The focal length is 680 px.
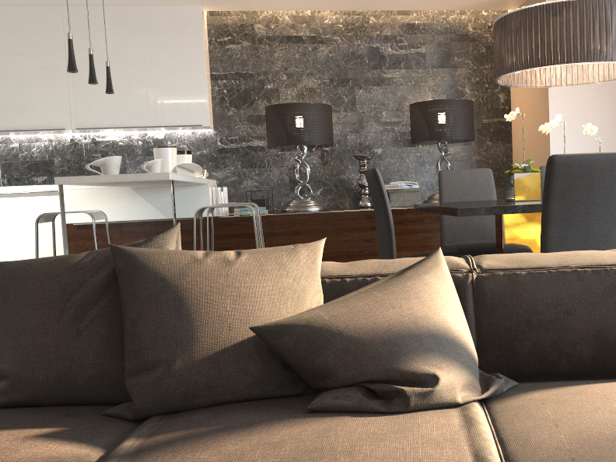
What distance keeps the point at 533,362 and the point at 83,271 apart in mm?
1059

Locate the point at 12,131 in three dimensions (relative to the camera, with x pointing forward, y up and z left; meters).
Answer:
(6.11, 0.83, 2.46)

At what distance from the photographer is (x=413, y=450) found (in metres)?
1.09

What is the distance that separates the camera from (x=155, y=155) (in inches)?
234

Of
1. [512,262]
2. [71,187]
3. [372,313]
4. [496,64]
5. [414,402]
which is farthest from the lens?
[71,187]

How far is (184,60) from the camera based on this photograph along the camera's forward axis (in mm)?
6120

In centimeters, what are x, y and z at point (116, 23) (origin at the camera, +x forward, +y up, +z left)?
(608, 176, 161)

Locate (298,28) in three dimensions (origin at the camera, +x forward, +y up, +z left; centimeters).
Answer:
(648, 190, 8)

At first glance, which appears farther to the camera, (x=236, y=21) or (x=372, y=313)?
(x=236, y=21)

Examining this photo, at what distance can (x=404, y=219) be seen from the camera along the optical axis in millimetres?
5912

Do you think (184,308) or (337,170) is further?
(337,170)

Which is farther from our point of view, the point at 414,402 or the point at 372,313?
the point at 372,313

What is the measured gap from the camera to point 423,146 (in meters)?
6.58

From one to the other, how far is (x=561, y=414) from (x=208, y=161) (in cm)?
557

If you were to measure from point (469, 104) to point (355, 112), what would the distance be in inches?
43.9

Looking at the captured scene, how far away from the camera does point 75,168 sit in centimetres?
646

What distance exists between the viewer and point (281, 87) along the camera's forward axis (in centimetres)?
651

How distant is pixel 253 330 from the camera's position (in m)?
1.40

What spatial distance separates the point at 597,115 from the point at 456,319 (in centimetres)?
492

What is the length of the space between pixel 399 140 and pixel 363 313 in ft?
17.5

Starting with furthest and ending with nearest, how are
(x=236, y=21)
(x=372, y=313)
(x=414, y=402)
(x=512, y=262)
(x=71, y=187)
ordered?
(x=236, y=21) → (x=71, y=187) → (x=512, y=262) → (x=372, y=313) → (x=414, y=402)

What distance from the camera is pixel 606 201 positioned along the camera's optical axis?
8.54 feet

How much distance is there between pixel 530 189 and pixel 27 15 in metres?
4.61
